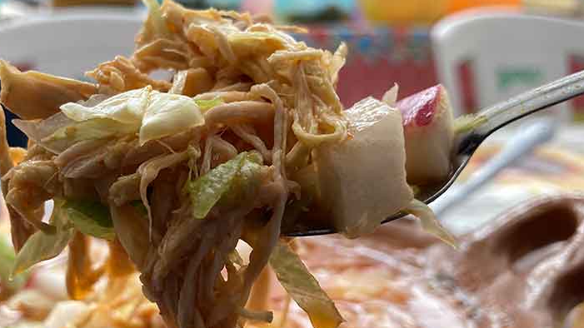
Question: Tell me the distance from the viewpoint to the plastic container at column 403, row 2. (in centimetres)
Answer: About 246.1 cm.

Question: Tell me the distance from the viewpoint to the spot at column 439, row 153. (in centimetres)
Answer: About 82.9 cm.

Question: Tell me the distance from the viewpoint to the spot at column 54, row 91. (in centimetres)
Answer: About 79.0 cm.

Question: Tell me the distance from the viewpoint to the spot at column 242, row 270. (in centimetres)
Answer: About 76.7 cm.

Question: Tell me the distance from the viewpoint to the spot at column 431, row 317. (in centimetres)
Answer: About 95.7 cm.

